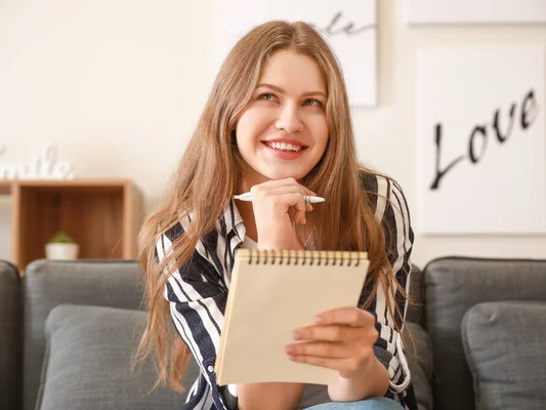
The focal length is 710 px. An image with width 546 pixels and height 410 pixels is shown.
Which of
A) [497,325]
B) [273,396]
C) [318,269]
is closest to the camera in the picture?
[318,269]

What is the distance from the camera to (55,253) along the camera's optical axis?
2390mm

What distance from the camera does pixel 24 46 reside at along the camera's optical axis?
2657 millimetres

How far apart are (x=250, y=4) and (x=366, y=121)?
1.97ft

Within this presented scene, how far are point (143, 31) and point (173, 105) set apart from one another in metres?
0.30

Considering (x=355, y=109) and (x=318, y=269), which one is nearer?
(x=318, y=269)

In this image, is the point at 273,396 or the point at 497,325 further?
the point at 497,325

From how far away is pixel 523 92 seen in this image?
103 inches

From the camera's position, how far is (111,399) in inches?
60.2

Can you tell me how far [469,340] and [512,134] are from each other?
45.5 inches

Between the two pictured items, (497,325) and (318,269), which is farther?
(497,325)

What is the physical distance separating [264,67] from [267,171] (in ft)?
0.59

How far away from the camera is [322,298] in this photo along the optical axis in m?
0.88

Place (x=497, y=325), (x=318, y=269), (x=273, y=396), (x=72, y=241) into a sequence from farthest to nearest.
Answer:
(x=72, y=241)
(x=497, y=325)
(x=273, y=396)
(x=318, y=269)

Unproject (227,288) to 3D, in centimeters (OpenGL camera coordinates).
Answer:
(-8, -15, -130)

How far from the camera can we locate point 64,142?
8.58 feet

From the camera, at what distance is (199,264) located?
4.19ft

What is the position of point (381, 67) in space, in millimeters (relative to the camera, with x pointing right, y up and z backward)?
(403, 511, -2649)

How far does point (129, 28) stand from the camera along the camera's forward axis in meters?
2.67

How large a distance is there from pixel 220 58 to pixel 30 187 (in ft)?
2.69

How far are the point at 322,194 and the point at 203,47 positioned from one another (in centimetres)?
153

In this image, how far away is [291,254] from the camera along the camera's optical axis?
83 centimetres

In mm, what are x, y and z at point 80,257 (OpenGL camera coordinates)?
(-692, -190, -2575)
